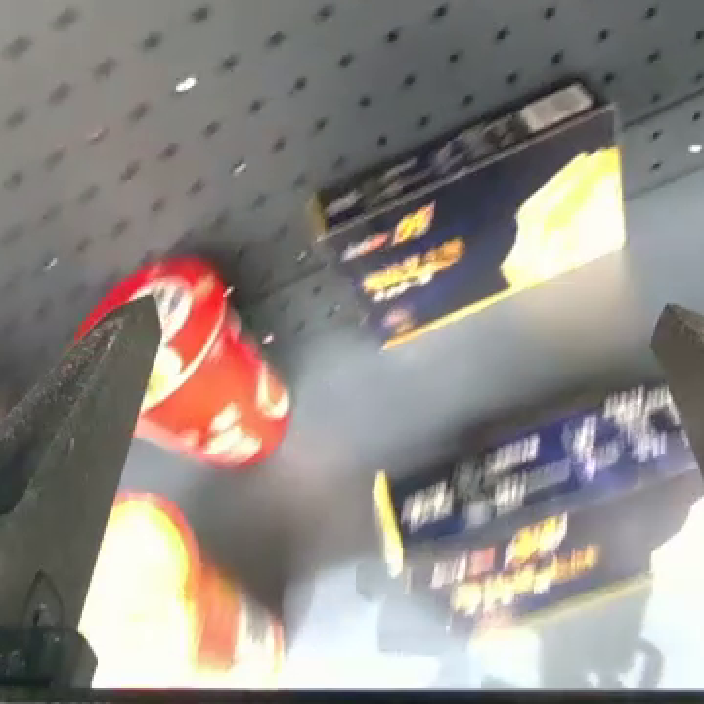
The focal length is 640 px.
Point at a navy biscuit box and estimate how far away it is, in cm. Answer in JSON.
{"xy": [487, 212], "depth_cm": 34.8}
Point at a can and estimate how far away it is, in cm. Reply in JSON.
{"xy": [214, 413], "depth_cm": 35.0}
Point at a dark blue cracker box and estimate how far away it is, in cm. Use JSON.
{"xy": [527, 525], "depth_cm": 21.3}
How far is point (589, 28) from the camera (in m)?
0.324
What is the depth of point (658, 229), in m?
0.389
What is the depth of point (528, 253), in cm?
37.8
